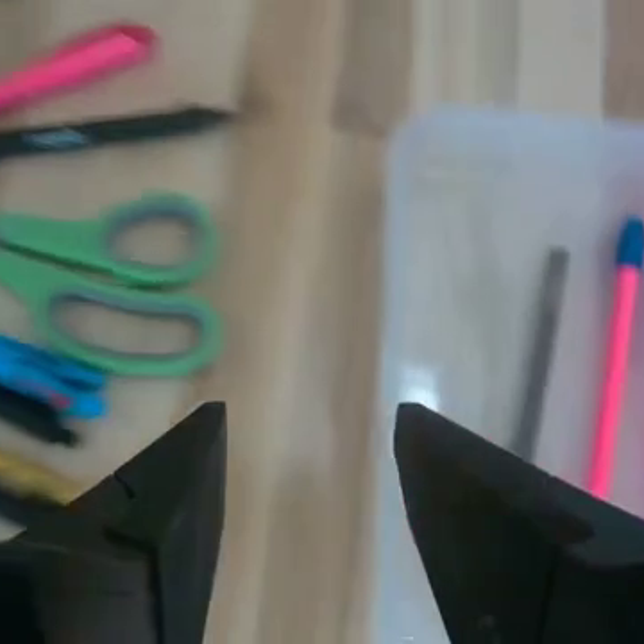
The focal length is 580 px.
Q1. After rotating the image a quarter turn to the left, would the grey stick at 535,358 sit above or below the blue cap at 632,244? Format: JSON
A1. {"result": "below"}

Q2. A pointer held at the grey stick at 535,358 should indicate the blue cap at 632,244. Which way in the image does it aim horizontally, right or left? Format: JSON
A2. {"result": "right"}

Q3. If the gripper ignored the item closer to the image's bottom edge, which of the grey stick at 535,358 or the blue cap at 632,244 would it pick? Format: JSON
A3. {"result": "the blue cap"}

